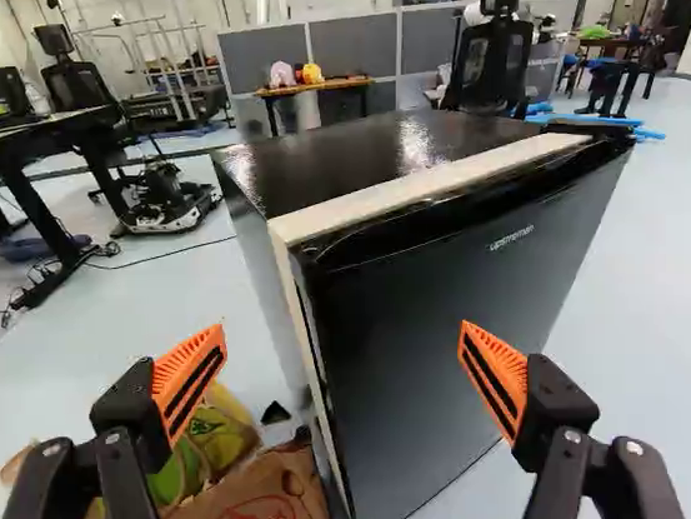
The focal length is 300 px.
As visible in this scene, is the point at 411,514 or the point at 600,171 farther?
the point at 411,514

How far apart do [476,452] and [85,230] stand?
2765 mm

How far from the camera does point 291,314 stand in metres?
0.319

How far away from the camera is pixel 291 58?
2.667m

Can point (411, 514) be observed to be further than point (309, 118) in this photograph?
No

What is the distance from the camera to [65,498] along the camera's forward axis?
96 millimetres

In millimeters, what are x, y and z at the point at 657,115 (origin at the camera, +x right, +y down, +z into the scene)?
(3673, -1691, 3490)

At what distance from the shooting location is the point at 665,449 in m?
0.738

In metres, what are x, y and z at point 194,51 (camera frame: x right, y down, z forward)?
(-2.738, -3.755, 5.373)

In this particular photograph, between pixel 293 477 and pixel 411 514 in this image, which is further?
pixel 411 514

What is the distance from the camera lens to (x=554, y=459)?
9.6 cm

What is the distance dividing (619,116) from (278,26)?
11.810 feet

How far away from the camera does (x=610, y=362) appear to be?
3.136ft

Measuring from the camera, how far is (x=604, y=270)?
132.7 cm

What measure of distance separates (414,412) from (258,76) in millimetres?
3098

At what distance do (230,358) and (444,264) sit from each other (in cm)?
103.9

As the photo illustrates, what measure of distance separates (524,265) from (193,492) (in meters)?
0.874

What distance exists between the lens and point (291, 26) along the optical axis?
8.311 feet

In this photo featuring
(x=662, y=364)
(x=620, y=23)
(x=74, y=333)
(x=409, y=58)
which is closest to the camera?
(x=662, y=364)

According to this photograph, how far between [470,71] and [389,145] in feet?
5.583

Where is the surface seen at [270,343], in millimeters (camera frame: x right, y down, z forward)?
(-290, 324, 1141)

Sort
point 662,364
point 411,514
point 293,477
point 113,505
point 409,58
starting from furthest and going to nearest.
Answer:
point 409,58, point 662,364, point 411,514, point 293,477, point 113,505

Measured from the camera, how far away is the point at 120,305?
1416 mm
